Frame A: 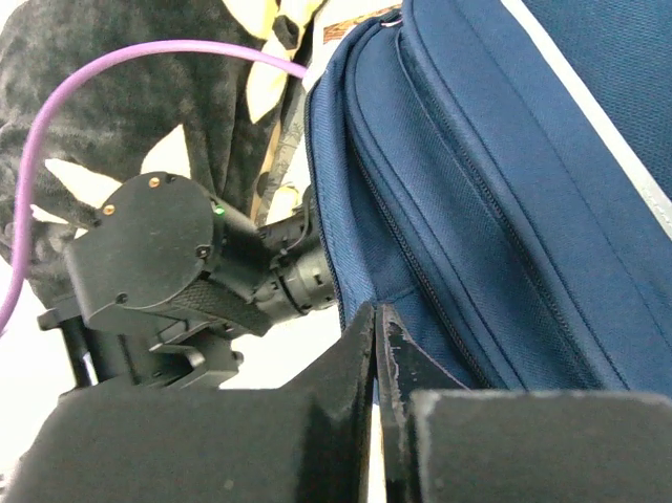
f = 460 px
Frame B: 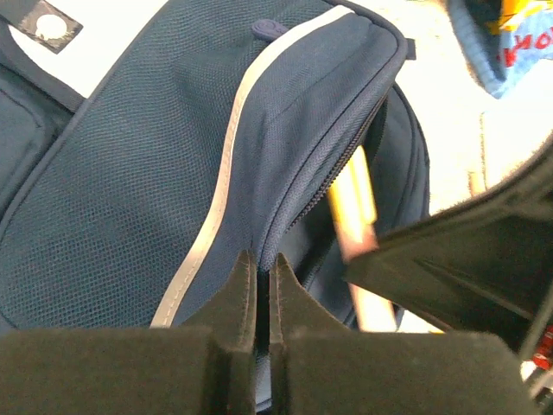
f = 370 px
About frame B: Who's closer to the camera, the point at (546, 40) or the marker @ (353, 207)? The marker @ (353, 207)
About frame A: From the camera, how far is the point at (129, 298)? 189 millimeters
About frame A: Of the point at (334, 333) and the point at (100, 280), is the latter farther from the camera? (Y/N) N
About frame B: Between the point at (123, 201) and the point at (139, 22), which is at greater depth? The point at (139, 22)
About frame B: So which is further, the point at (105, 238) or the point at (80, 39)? The point at (80, 39)
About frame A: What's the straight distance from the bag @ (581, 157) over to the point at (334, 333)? 311 millimeters
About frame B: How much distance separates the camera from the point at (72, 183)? 190 millimeters
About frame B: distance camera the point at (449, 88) 422 millimeters
